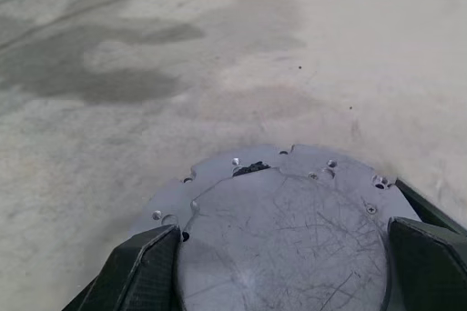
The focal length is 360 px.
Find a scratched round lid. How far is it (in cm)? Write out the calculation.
Location: (281, 278)
Edge pixels: (177, 278), (387, 278)
Size in the image = 387 − 177 = 210 px
Real size ≈ 5.4 cm
Depth = focal length × real size / size in the image = 360 × 5.4 / 210 = 9.3 cm
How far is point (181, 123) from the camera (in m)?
0.18
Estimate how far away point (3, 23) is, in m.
0.23
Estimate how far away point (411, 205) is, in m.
0.11
